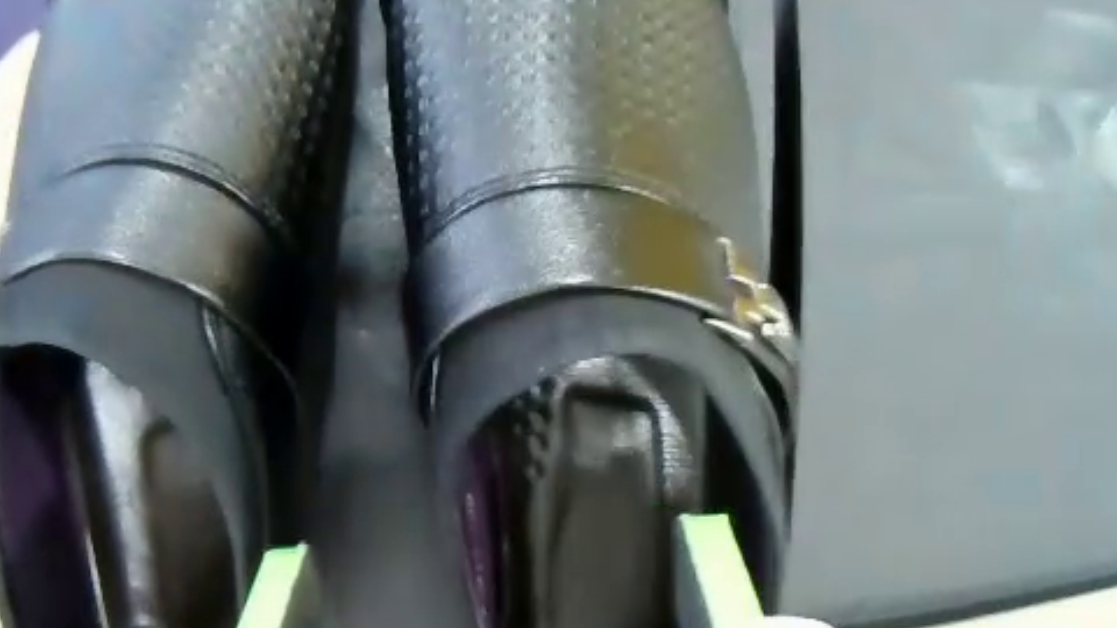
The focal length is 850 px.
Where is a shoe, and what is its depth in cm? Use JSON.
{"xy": [573, 117], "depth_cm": 15.3}
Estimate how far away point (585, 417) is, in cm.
14.9
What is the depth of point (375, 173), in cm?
22.4
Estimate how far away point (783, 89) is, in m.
0.23
